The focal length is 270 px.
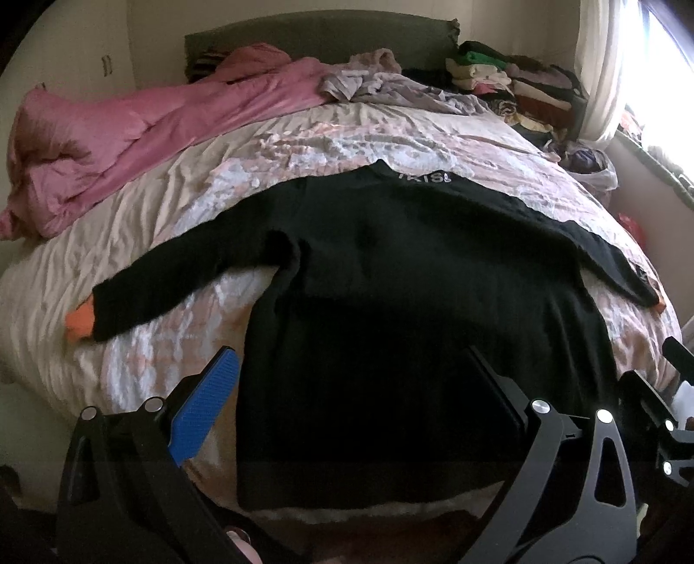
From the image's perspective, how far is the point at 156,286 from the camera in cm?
24.6

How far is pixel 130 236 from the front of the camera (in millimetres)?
340

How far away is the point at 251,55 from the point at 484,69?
1496 millimetres

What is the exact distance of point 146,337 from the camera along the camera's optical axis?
0.704 ft

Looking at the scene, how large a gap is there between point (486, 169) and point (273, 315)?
0.518 meters

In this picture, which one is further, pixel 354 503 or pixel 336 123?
pixel 336 123

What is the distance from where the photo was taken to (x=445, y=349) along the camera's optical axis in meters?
0.208

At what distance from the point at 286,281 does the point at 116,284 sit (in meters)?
0.229

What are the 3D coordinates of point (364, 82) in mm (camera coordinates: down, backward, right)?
(-806, -895, 73)

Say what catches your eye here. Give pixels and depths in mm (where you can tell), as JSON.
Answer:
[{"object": "bed", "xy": [182, 226], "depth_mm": 335}, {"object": "orange cuff", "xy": [80, 321]}, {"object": "pink duvet", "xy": [130, 139]}, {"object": "black long-sleeved sweater", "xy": [391, 313], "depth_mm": 227}]

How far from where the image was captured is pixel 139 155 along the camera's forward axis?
0.535 meters

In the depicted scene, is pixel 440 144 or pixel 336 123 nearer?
pixel 440 144

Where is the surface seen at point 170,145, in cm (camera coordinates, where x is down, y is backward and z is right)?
(-38.9, -59.5, -52.1)

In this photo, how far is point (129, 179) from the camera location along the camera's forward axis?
1.714ft

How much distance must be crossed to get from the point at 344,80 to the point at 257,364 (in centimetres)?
105.4

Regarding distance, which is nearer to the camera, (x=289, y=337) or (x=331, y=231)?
(x=289, y=337)

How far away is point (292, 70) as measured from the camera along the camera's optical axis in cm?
105.4

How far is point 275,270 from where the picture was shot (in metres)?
0.276
